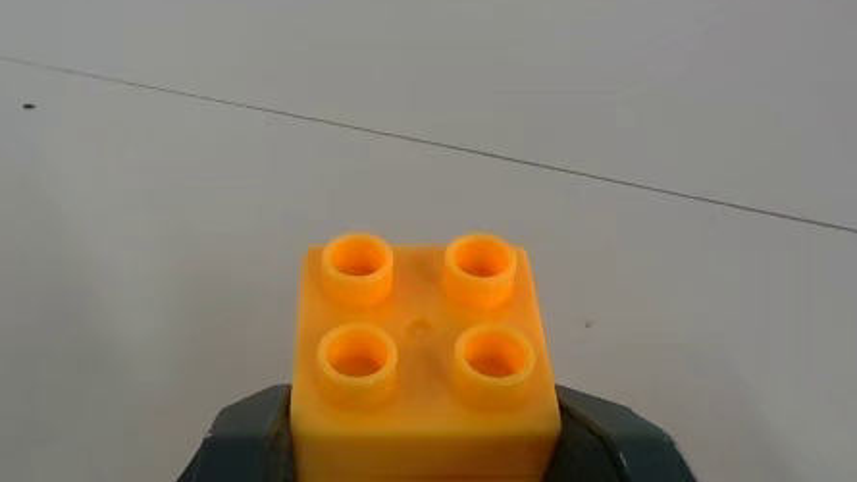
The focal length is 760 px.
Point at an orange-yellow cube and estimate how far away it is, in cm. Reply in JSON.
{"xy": [424, 400], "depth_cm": 8.7}
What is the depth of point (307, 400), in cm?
8.7
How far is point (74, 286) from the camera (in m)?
0.150
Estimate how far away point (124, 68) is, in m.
0.207
